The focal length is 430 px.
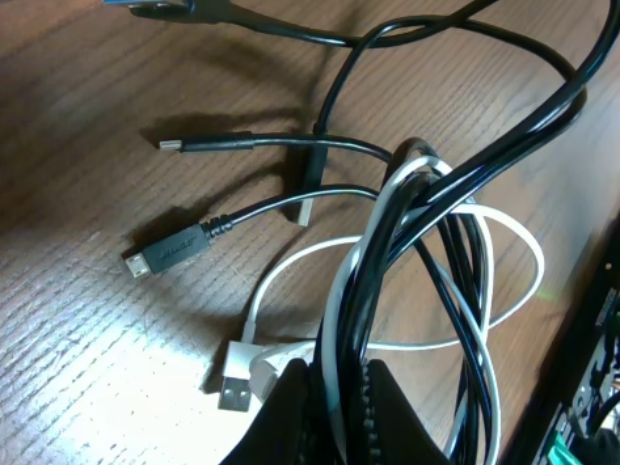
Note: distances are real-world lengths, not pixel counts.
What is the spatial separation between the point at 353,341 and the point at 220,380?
0.101m

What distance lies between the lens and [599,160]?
388 millimetres

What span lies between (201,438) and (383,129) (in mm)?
160

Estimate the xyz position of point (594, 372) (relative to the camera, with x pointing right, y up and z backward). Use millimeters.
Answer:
(248, -123, -352)

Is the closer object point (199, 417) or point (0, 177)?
point (0, 177)

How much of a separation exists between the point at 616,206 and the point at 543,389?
0.220 metres

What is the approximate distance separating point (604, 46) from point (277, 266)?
137 mm

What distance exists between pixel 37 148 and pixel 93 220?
0.084 feet

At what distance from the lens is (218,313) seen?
16.8cm

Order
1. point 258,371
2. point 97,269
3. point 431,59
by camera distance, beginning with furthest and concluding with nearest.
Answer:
1. point 431,59
2. point 258,371
3. point 97,269

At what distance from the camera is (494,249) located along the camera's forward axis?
0.287m

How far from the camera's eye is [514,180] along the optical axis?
11.57 inches

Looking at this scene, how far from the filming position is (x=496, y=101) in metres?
0.270

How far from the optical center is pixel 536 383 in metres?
0.351

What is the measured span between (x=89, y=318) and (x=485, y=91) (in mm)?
247

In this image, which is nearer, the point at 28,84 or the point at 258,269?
the point at 28,84

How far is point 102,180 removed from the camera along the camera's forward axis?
0.140 metres

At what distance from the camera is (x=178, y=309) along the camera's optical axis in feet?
0.520

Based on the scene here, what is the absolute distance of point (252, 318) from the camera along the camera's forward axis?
17.5 cm

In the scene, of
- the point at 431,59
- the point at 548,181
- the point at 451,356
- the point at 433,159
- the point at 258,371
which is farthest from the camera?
the point at 548,181

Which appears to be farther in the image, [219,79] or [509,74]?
[509,74]

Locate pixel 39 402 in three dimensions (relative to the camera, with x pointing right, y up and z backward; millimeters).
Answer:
(-83, -52, -136)

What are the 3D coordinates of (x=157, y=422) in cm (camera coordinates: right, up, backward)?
(-5.5, -6.9, -15.8)
